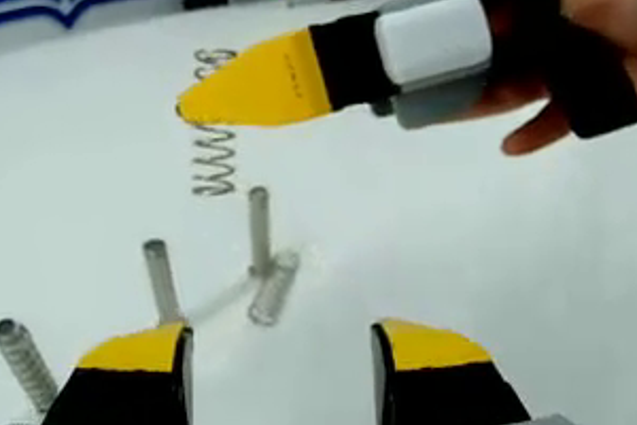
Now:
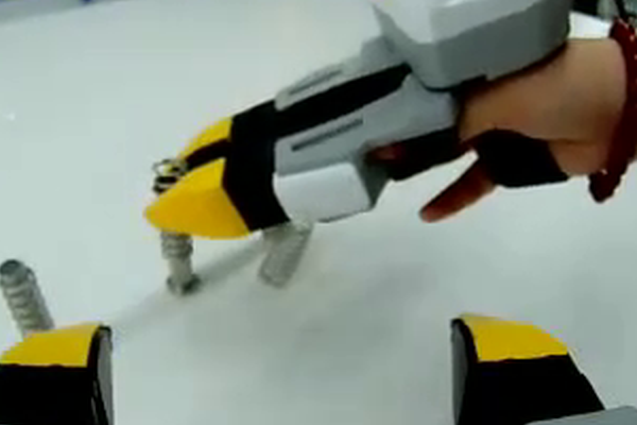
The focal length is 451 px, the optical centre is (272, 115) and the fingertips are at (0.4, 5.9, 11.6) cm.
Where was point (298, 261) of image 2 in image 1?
[284, 300]
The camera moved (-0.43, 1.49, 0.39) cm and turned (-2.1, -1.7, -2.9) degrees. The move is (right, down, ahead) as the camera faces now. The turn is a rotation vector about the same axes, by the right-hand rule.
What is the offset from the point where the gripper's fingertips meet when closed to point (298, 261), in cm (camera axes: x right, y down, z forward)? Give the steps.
Match in image 1: (284, 300)
Lens distortion: too large to triangulate
Depth ≈ 24.0 cm
Right of the camera ≈ 1.4 cm
Down from the camera ≈ 8.0 cm
Offset = (right, down, depth) − fingertips = (1.4, 8.0, 24.0) − (0.4, 5.9, 11.6) = (1.0, 2.1, 12.4) cm
Between the fingers? no
